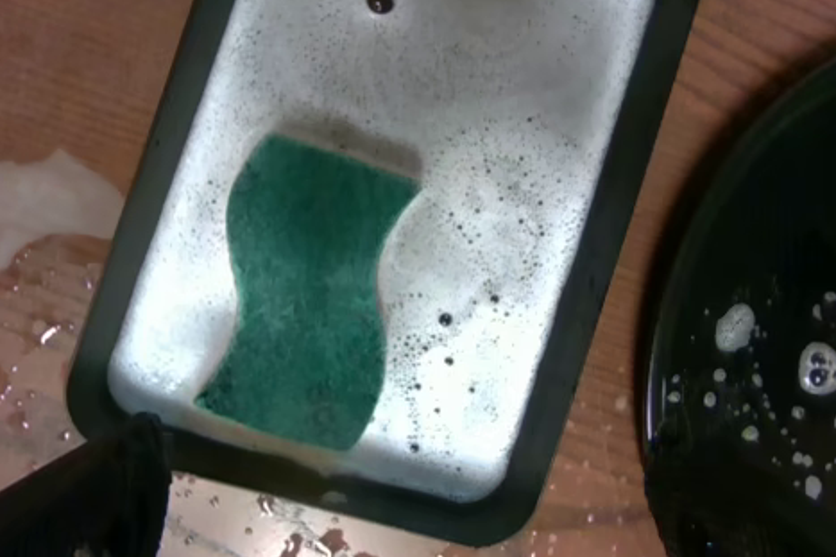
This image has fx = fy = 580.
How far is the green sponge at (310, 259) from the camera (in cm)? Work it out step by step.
Physical size ≈ 12.0 cm
Opposite edges: (279, 435), (330, 153)
Size in pixels = √((330 - 279)² + (435 - 153)²) = 287 px
Distance from the camera = focal length · physical size / size in pixels = 580 · 12.0 / 287 = 24.3 cm
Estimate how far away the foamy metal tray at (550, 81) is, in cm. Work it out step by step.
Physical size ≈ 20.0 cm
Opposite edges: (159, 109), (616, 254)
Size in pixels = √((616 - 159)² + (254 - 109)²) = 479 px
Distance from the camera = focal length · physical size / size in pixels = 580 · 20.0 / 479 = 24.2 cm
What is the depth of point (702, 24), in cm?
28.0
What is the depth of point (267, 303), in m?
0.243
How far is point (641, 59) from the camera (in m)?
0.261
